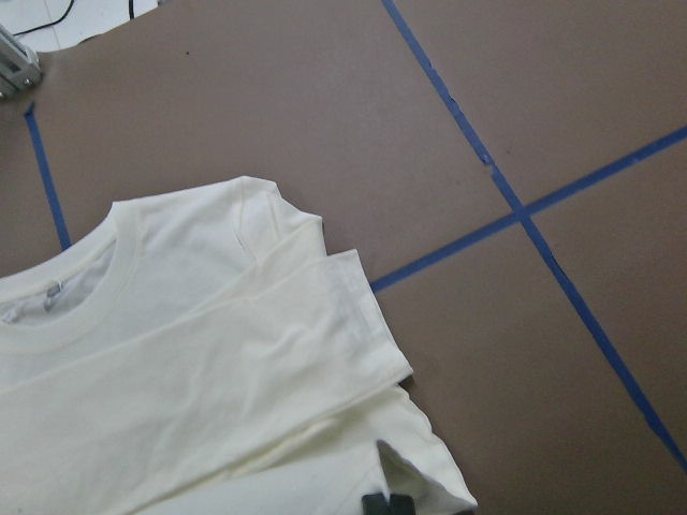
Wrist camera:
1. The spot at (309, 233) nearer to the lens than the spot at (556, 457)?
Nope
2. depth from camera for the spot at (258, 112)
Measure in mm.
504
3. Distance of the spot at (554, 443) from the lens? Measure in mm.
380
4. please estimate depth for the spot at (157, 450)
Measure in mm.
414
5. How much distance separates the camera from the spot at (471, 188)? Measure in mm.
449
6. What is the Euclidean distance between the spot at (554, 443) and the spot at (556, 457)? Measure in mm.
10
